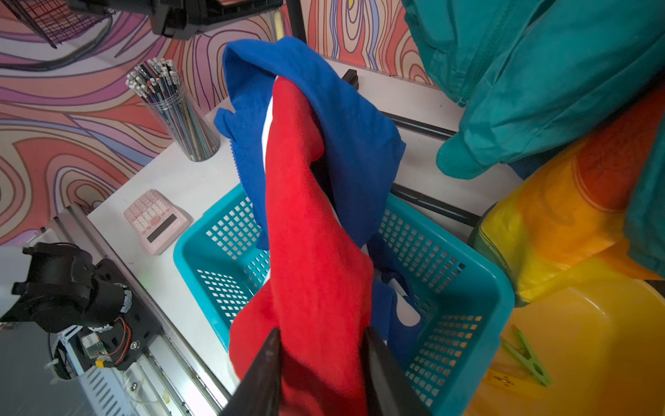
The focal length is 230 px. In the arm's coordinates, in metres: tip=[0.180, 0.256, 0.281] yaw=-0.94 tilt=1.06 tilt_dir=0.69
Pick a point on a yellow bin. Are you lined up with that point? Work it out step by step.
Yellow bin: at (594, 342)
Spot straight below the gripper: (344, 366)
Error right in the picture ≈ 0.319 m
Error up in the picture ≈ 0.025 m
Picture right, in the arm's axes = (cos(yaw), sin(yaw)) = (cos(-0.94), sin(-0.94)) = (0.590, -0.808)
Picture up, in the arm's axes = (-sin(yaw), cos(yaw)) = (0.808, 0.590)
Move = error right · picture right + error up · picture up = 0.319 · (0.590, -0.808) + 0.025 · (0.808, 0.590) = (0.208, -0.243) m
New position = tip + move = (0.180, 0.256) + (0.208, -0.243) = (0.388, 0.013) m
Distance to move = √(0.208² + (-0.243)²) = 0.320 m
Lined up (within 0.02 m)? 0.320 ≥ 0.02, so no
